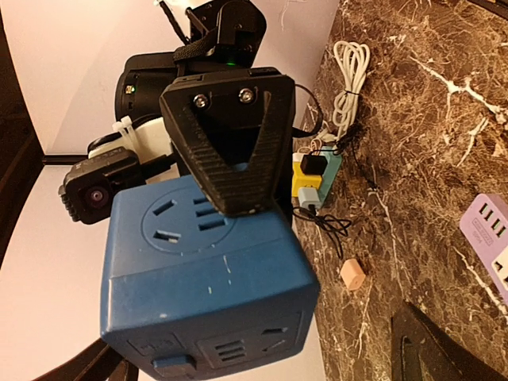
Which direction, right or left, in the image should the purple power strip be carried to place it onto the dark-blue cube plug? Return JSON. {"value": "left"}
If you sort the purple power strip and the dark-blue cube plug by negative x ascending, which is at index 0, the purple power strip or the dark-blue cube plug? Return JSON. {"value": "the purple power strip"}
Moving straight from the camera at a steady speed, which of the dark-blue cube plug or the purple power strip would be reached sooner? Return JSON. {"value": "the dark-blue cube plug"}
Would a student be correct in claiming the camera is closer to the purple power strip than to the dark-blue cube plug? Return JSON. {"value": "no"}
